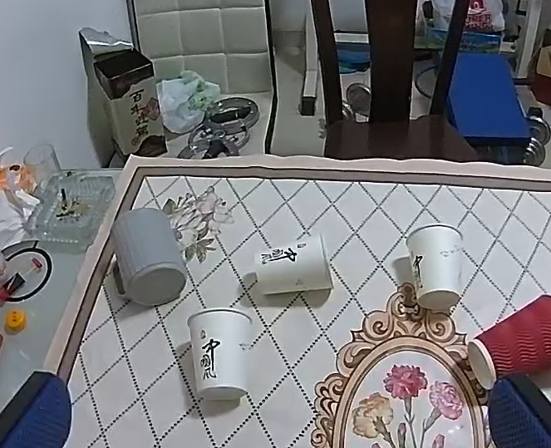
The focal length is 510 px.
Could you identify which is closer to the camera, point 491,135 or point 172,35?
point 172,35

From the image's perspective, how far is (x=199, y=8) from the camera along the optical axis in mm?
1353

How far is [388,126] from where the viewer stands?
4.577 feet

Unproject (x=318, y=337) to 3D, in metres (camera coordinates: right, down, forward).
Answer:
(0.051, 0.134, 0.592)

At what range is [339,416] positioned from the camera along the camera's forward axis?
0.523m

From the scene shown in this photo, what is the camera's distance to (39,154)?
31.05 inches

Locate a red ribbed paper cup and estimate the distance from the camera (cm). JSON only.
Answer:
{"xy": [524, 338], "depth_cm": 49.1}

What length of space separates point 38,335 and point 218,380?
282mm

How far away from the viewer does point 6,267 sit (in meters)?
0.676

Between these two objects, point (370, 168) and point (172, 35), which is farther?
point (172, 35)

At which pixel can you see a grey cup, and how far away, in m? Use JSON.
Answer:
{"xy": [149, 255], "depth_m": 0.599}

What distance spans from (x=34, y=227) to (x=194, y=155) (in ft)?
2.020

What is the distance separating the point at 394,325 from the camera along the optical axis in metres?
0.594

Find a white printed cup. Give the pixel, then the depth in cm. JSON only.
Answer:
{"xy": [292, 263], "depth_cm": 59.9}

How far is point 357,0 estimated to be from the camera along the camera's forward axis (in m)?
2.313

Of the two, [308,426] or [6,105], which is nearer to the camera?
[308,426]

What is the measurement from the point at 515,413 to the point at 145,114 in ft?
3.978

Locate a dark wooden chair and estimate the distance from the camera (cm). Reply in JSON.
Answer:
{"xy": [390, 36], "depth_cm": 122.4}

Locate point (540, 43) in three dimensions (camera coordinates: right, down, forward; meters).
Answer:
(1.230, -0.838, 2.036)

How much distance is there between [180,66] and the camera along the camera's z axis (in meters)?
1.460

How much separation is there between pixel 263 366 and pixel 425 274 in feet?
0.713
